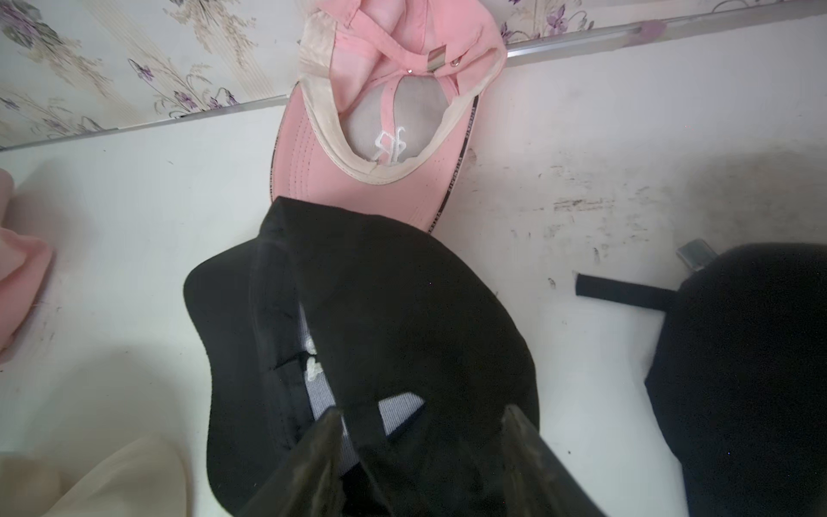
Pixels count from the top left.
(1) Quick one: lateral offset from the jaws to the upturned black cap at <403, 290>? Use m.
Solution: 0.007 m to the left
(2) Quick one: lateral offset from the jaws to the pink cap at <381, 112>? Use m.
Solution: 0.037 m to the left
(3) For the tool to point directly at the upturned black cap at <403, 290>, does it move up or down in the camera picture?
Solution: Up
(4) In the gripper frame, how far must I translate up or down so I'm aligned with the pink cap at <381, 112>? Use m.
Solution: 0.079 m up
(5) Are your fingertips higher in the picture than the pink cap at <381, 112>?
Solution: No
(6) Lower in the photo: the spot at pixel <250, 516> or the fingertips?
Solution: The spot at pixel <250, 516>
